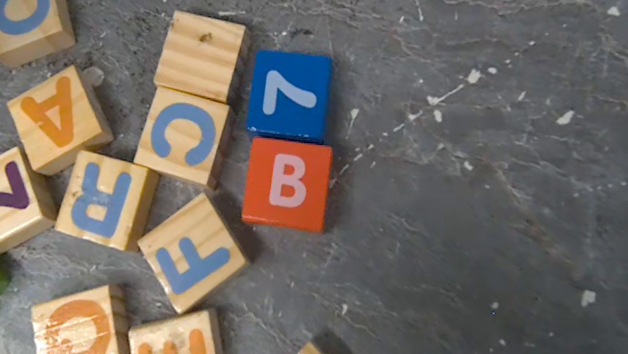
- the wooden block located at (192, 249) width estimate: 3.0 cm
